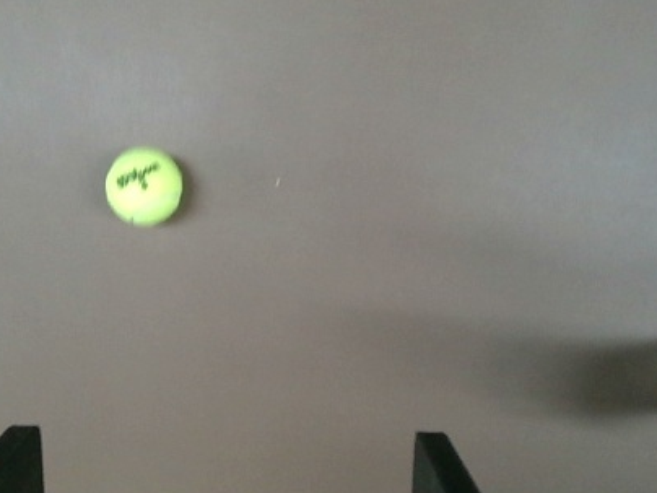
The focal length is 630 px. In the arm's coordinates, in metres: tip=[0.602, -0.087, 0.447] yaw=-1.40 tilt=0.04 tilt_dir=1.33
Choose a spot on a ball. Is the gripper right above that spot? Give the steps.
Ball: at (145, 181)
Spot straight below the gripper: (277, 259)
Gap right in the image ~ -0.114 m
Gap up in the image ~ 0.078 m
Image right, in the arm's axes = (cos(yaw), sin(yaw)) = (cos(-1.40), sin(-1.40)) = (0.170, -0.985)
Image up, in the arm's axes = (-sin(yaw), cos(yaw)) = (0.985, 0.170)
Move = gap right * image right + gap up * image up = -0.114 * (0.170, -0.985) + 0.078 * (0.985, 0.170) = (0.057, 0.126) m
New position = tip + move = (0.602, -0.087) + (0.057, 0.126) = (0.659, 0.039) m
Length of the move = sqrt(0.057**2 + 0.126**2) = 0.138 m
Lined up (within 0.02 m)? 0.138 >= 0.02, so no
